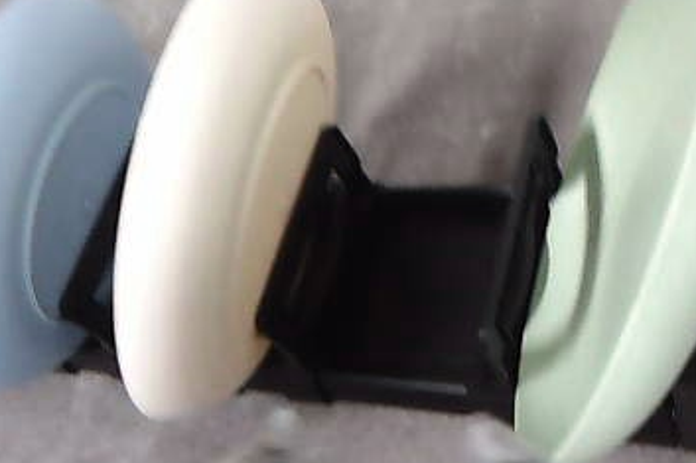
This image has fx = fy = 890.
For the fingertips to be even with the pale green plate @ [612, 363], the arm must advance 3.2 inches.
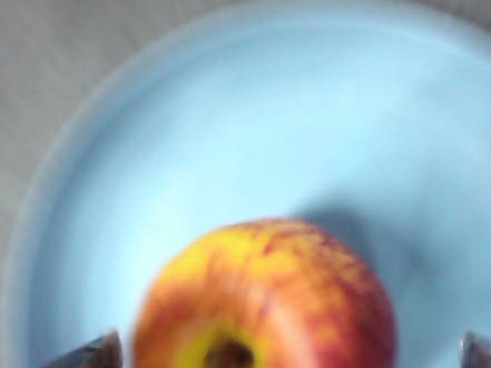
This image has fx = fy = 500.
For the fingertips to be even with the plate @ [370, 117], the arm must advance 2.2 inches.
